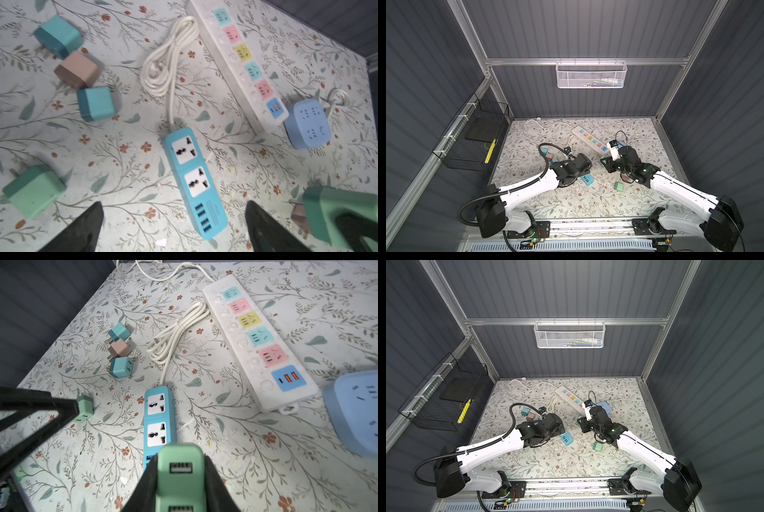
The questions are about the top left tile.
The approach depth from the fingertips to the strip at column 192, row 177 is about 105 mm.
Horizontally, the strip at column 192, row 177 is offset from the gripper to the right.
